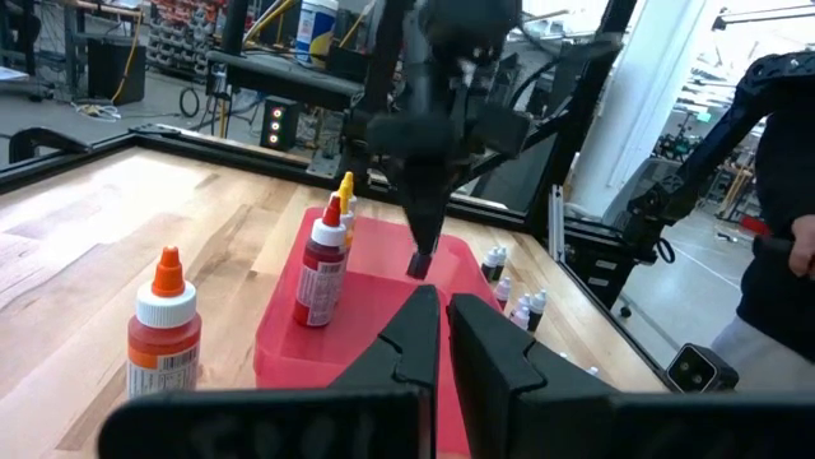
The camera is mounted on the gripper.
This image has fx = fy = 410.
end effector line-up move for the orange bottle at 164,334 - left: 148 millimetres, down: 76 millimetres
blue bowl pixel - can't see any blue bowl
